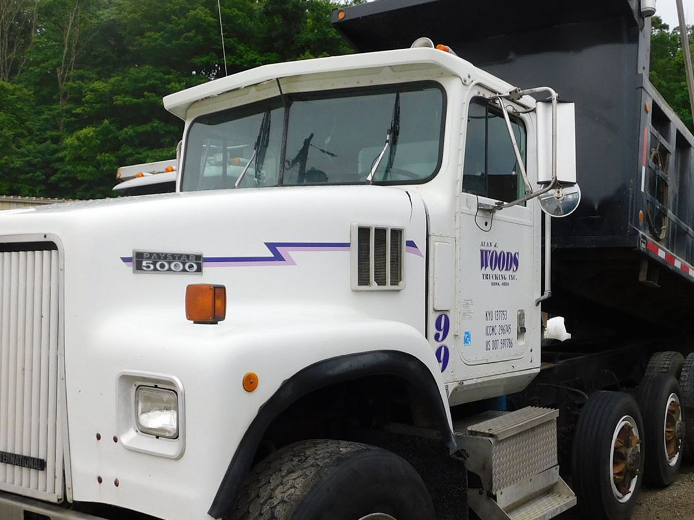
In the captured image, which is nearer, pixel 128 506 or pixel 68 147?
pixel 128 506

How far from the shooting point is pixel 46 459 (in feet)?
8.74

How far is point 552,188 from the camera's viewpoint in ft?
11.9

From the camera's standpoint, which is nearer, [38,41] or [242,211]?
[242,211]

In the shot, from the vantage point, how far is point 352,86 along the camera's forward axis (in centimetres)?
385

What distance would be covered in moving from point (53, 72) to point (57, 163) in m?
6.58

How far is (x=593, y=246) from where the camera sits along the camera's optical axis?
197 inches

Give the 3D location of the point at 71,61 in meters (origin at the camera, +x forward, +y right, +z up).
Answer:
(33.16, -10.92, 7.90)

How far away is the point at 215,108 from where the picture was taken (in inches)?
171

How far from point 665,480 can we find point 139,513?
14.6 feet

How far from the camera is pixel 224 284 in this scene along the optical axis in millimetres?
2907

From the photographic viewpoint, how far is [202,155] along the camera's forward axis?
4.38 m

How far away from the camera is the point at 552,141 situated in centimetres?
364

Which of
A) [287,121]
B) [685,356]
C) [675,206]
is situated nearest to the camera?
[287,121]

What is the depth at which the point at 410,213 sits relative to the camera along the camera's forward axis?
346 cm

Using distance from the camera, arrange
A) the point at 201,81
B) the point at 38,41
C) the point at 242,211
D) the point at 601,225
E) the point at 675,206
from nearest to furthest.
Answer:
the point at 242,211, the point at 601,225, the point at 675,206, the point at 201,81, the point at 38,41

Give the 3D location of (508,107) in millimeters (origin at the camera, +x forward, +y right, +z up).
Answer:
(4010, 826, 778)

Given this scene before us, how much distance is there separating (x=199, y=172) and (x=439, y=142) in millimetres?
1400

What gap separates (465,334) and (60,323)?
73.7 inches

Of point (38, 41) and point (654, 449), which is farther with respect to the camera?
point (38, 41)

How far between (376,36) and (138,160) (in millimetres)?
20804

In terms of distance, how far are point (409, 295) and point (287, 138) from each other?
106 cm

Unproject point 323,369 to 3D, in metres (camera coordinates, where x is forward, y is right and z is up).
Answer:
(2.68, -0.08, -0.37)
